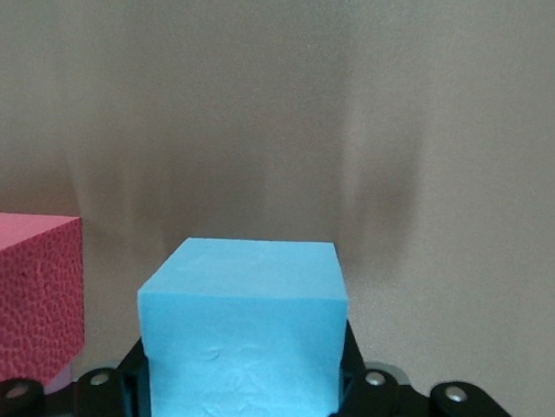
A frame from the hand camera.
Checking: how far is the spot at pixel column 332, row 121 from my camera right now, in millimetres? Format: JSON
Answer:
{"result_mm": 166}
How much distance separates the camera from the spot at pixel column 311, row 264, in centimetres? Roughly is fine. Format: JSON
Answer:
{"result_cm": 15}
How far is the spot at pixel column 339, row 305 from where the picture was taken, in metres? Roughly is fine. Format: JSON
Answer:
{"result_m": 0.12}
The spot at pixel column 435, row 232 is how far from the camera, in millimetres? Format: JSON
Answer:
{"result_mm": 171}
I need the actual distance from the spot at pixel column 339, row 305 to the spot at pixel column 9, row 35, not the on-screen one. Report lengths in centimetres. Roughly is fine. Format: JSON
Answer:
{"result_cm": 17}
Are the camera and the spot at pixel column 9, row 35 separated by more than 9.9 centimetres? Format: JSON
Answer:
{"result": true}
